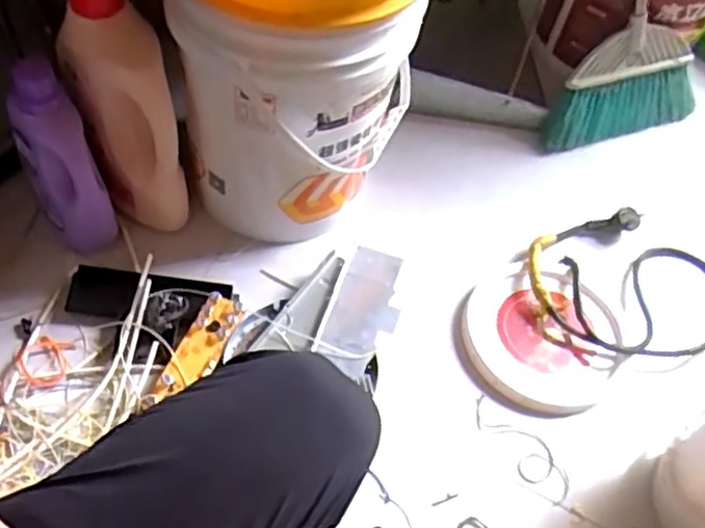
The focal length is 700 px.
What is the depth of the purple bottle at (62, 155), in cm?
91.7
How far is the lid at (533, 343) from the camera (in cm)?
98.2
